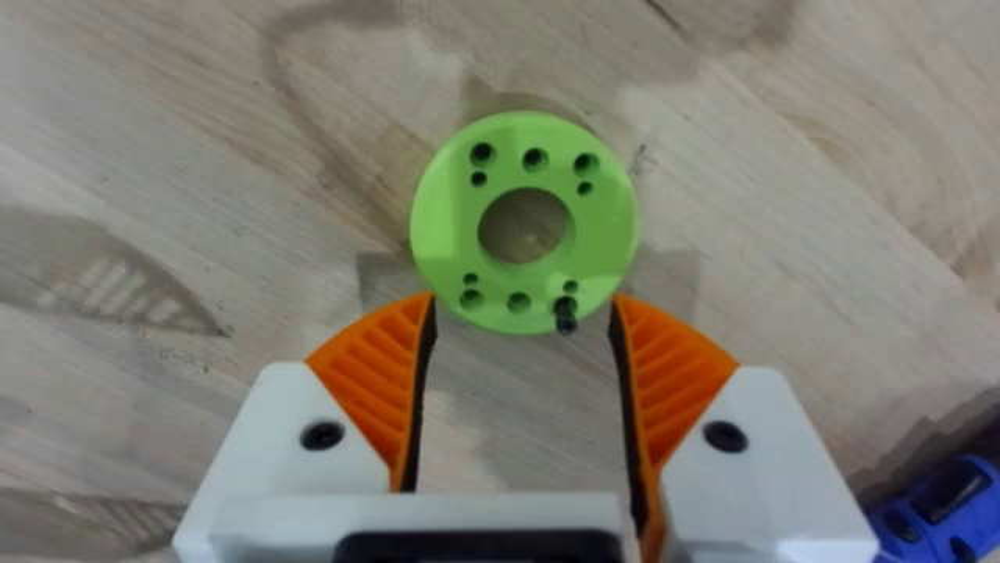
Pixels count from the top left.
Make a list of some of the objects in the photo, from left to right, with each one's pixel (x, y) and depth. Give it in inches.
green round disc: [494, 155], 8.1 in
black screw: [564, 308], 9.0 in
blue plastic tool: [950, 515], 10.5 in

